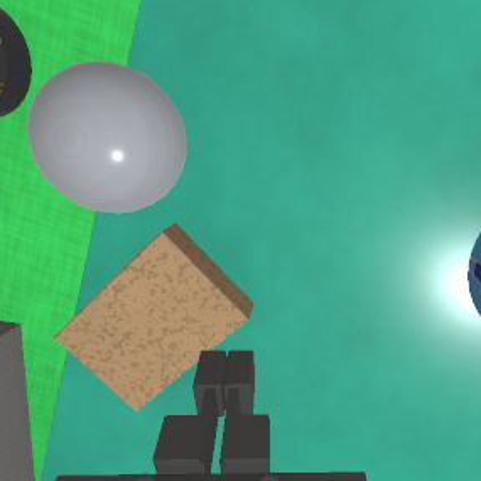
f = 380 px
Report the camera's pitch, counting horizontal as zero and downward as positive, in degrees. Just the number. 72
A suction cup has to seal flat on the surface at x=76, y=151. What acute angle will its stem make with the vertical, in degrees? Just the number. 8
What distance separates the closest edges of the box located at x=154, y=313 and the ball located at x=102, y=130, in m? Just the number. 0.014
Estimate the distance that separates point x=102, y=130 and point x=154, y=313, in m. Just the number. 0.089
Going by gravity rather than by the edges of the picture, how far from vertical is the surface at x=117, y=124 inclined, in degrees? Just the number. 56
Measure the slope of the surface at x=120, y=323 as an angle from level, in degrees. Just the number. 0
